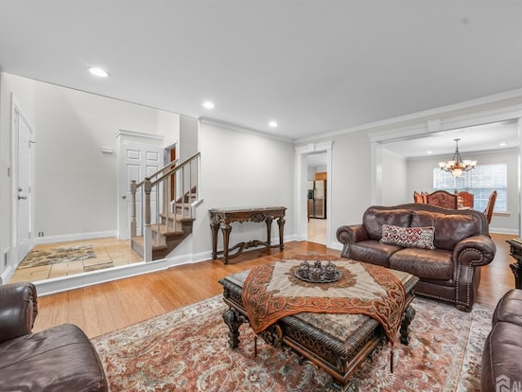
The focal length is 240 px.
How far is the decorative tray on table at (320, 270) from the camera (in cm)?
164.5
